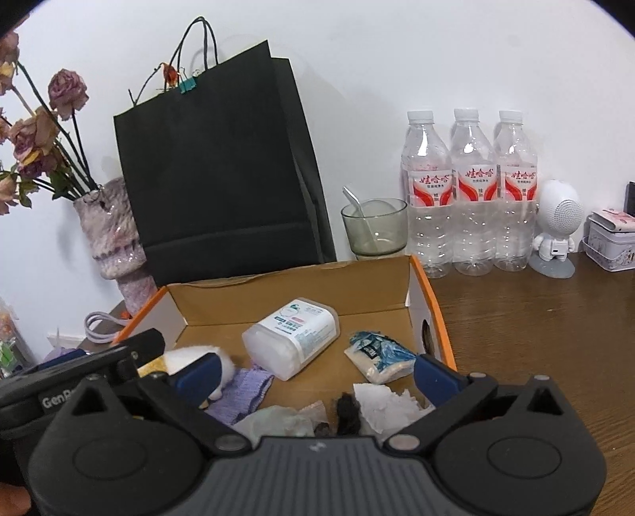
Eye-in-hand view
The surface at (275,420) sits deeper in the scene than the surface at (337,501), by 0.14 meters.
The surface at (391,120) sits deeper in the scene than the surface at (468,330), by 0.05 meters.
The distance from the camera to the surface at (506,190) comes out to 0.31 meters.
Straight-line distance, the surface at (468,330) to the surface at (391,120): 0.28 meters.
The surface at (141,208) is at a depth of 0.34 meters.
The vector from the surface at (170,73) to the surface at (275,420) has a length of 0.42 meters.
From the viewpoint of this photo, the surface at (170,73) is 0.28 meters away.
